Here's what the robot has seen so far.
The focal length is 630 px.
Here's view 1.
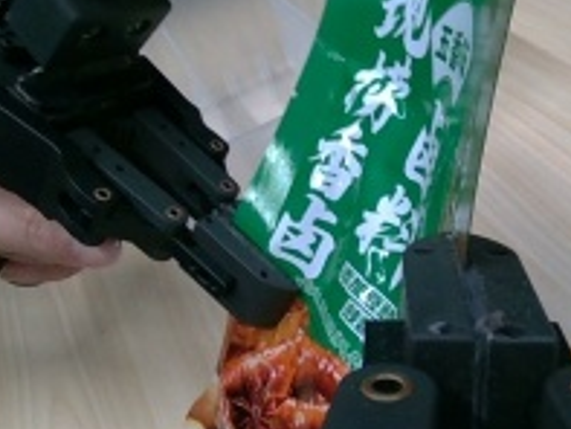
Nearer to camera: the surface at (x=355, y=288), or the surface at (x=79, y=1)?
the surface at (x=355, y=288)

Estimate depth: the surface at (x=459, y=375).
approx. 7.3 cm

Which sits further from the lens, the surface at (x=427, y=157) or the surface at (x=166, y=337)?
the surface at (x=166, y=337)

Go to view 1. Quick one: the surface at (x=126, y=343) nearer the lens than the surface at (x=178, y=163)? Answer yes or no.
no

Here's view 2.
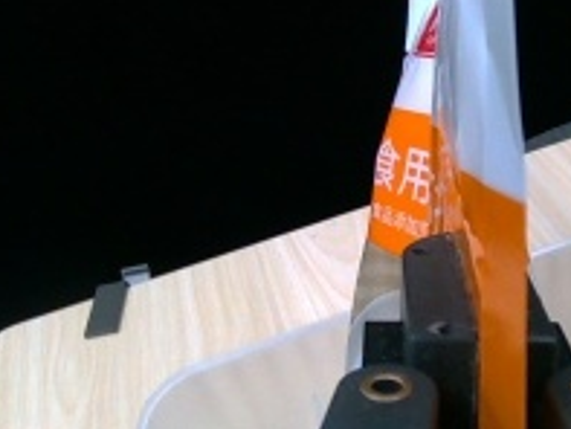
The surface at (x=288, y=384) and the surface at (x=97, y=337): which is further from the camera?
the surface at (x=97, y=337)

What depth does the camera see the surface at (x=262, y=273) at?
approx. 43.0 cm

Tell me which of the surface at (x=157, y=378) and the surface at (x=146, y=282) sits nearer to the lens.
the surface at (x=157, y=378)

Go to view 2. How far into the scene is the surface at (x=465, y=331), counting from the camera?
approx. 7.5 cm

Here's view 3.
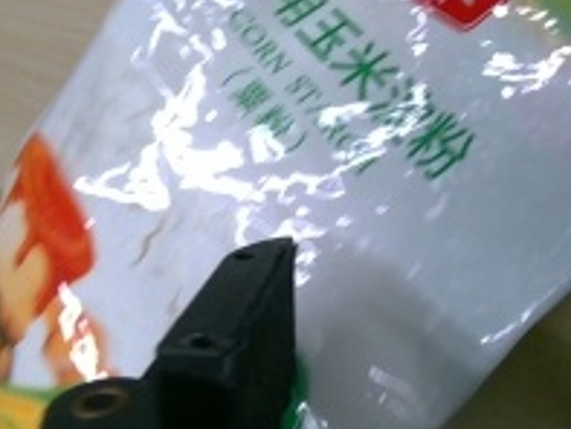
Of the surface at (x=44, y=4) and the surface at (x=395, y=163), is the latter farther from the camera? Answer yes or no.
no

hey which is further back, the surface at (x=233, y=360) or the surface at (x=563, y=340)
the surface at (x=563, y=340)

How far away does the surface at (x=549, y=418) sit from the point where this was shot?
approx. 11.9 cm

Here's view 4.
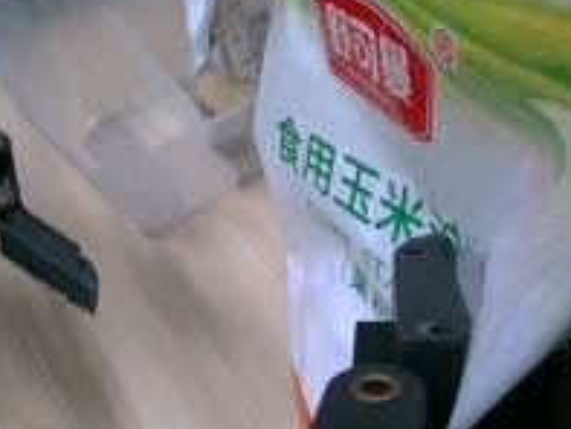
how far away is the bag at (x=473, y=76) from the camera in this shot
approx. 8.5 cm

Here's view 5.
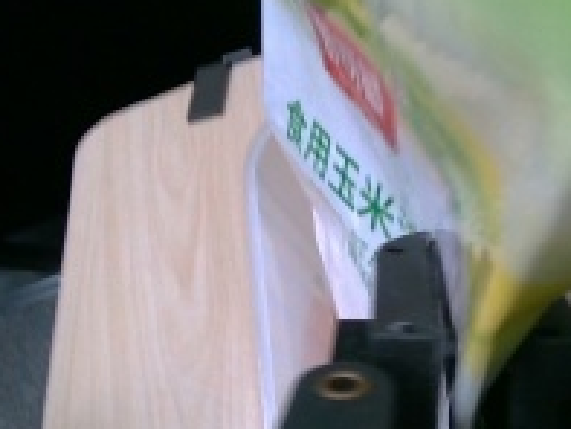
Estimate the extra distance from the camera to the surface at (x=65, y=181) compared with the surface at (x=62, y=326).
approx. 78.4 cm

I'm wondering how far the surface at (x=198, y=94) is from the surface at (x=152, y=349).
approx. 16.3 cm

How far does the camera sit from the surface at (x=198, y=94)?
approx. 38.4 cm

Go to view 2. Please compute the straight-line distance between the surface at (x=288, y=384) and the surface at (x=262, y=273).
approx. 15.9 cm

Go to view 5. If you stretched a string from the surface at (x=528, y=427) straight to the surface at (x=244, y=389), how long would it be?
approx. 19.1 cm

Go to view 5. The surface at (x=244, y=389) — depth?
approx. 25.2 cm

